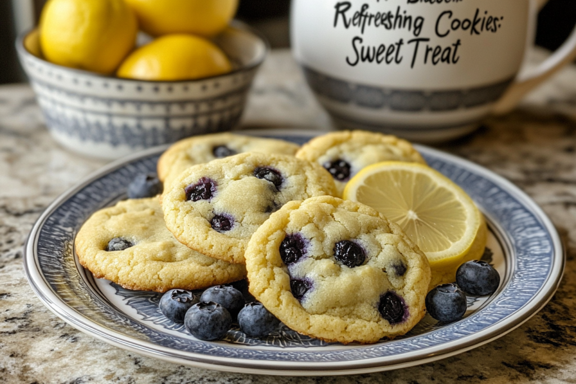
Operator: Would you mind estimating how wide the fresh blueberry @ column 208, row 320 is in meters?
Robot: Something like 0.018 metres.
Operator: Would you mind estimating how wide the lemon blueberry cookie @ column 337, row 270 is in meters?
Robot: Something like 0.070 metres.
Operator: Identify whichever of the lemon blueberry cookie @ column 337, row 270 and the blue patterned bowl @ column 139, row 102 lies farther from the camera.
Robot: It would be the blue patterned bowl.
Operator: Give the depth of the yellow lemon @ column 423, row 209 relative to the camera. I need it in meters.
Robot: Roughly 0.384 metres from the viewpoint.
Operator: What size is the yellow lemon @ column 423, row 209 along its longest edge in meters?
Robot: It measures roughly 0.064 metres.
